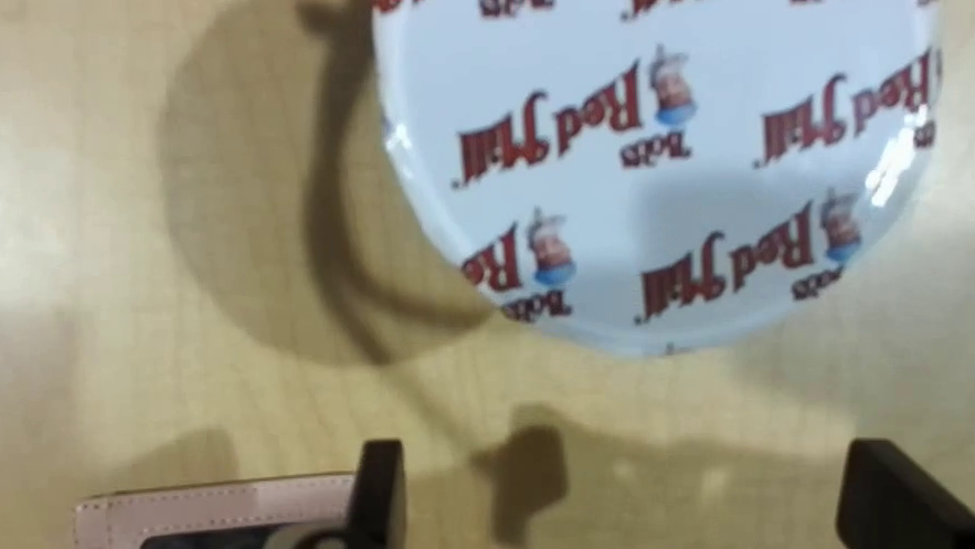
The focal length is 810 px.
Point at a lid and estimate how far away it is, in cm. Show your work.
Position in the image: (660, 146)
Opposite edges: (398, 173), (919, 173)
Apparent span = 919 - 398 = 521 px
Actual span ≈ 8.7 cm
Depth = focal length * actual span / apparent span = 810 * 8.7 / 521 = 13.5 cm
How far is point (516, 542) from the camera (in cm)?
22.7
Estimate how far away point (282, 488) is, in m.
0.21
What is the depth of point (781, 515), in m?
0.23
